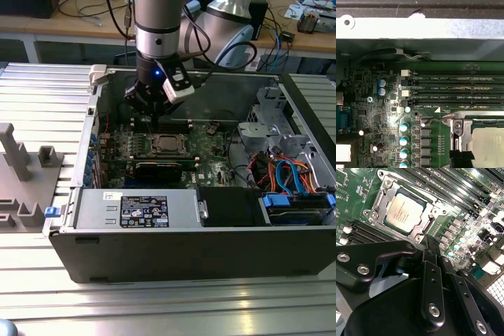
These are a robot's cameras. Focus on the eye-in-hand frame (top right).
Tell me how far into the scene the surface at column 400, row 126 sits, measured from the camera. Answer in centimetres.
21.1 cm
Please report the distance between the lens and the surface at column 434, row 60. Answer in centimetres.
20.8 cm
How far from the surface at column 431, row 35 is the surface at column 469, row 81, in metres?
0.151 m
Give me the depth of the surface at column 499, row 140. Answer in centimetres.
19.6 cm
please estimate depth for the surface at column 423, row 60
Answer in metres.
0.213 m
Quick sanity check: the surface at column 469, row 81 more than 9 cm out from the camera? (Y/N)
Y
